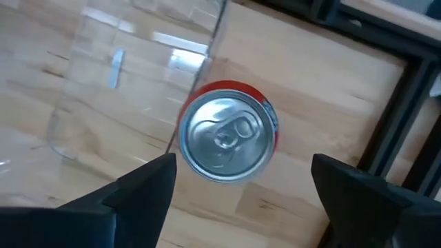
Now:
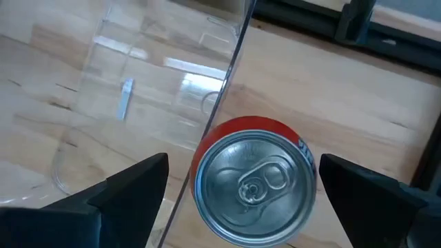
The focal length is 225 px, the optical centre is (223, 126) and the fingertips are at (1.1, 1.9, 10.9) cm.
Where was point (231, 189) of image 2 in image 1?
[209, 137]
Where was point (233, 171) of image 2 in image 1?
[210, 123]
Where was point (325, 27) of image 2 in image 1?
[300, 5]
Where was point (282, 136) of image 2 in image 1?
[250, 96]
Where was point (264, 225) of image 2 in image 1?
[234, 166]
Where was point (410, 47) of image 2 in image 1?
[372, 28]
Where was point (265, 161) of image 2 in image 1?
[236, 115]
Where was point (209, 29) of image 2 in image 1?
[197, 4]
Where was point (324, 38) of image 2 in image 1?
[299, 17]
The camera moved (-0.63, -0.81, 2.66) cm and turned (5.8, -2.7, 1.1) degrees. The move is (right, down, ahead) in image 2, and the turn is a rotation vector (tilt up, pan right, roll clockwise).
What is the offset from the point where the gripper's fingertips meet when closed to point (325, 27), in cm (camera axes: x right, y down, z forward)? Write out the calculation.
Match in image 1: (300, 5)
Lens distortion: small
Without the rotation = (300, 5) rotated by (-5.8, 2.7, -1.1) degrees = (306, 30)
Parallax in x = 306 − 325 = -19 px
Pixels from centre = 306 − 223 = 83 px
Depth = (focal length × move right − pixels from centre × move ahead) / parallax = (225 × (-0.63) − 83 × 2.66) / (-19) = (-141.75 − 220.78) / (-19) = -362.53 / (-19) = 19.1 cm
Right of the camera ≈ 8.8 cm
Down from the camera ≈ -8.5 cm
From the fingertips = (right, down, depth) − fingertips = (8.8, -8.5, 19.1) − (1.1, 1.9, 10.9) = (7.7, -10.4, 8.2) cm
If I closed now, would that point be between the fingertips? no
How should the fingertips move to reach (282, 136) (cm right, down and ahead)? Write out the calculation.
Match in image 1: (250, 96)
Lens distortion: small
Without the rotation = (250, 96) rotated by (-5.8, 2.7, -1.1) degrees = (260, 118)
Parallax in x = 260 − 282 = -22 px
Pixels from centre = 260 − 223 = 37 px
Depth = (focal length × move right − pixels from centre × move ahead) / parallax = (225 × (-0.63) − 37 × 2.66) / (-22) = (-141.75 − 98.42) / (-22) = -240.17 / (-22) = 10.9 cm
Right of the camera = (x − centre x) × depth / focal length = (282 − 223) × 10.9 / 225 = 2.9 cm
Down from the camera = (y − centre y) × depth / focal length = (136 − 126) × 10.9 / 225 = 0.5 cm
From the fingertips = (right, down, depth) − fingertips = (2.9, 0.5, 10.9) − (1.1, 1.9, 10.9) = (1.8, -1.4, 0.0) cm
If I closed now, would that point be between the fingertips? maybe
